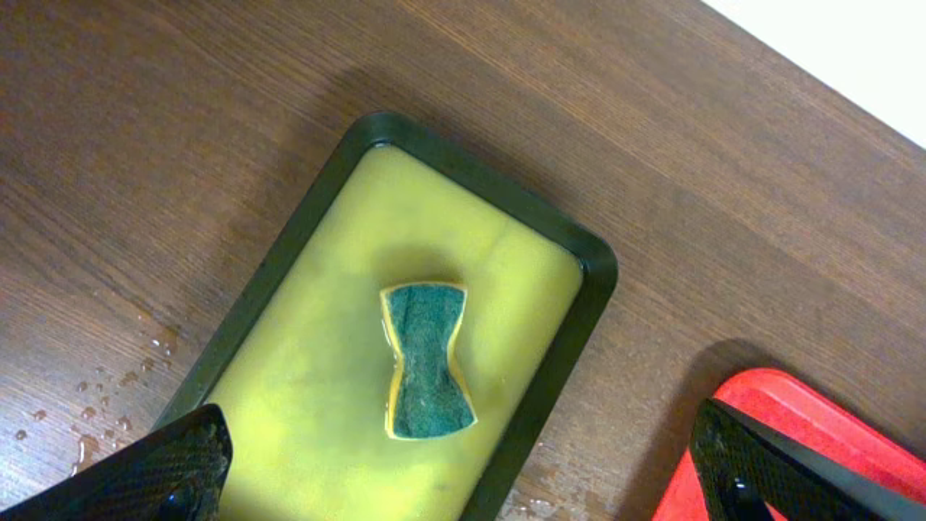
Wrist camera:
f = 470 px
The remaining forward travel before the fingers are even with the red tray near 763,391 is 7.6 inches.
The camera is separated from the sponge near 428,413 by 10.9 inches.
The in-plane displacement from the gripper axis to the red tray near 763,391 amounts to 8.6 inches right and 6.4 inches down.
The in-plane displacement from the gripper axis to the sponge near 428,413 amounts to 0.8 inches left and 5.1 inches down.
